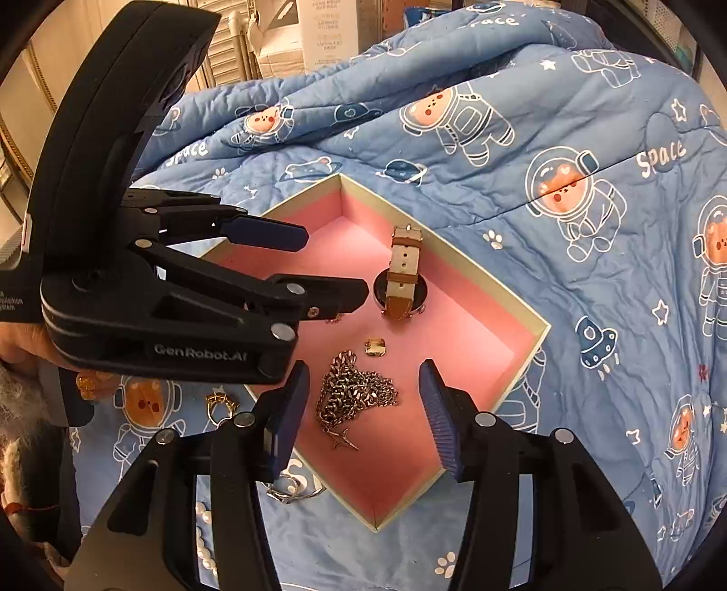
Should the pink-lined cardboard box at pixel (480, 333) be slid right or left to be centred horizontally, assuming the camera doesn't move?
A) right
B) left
B

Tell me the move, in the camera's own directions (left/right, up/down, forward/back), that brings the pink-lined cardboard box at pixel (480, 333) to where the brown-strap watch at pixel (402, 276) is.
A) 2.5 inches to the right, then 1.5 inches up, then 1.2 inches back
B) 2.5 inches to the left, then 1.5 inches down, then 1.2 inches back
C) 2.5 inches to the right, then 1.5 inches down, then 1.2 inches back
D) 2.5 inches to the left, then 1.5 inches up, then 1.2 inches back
D

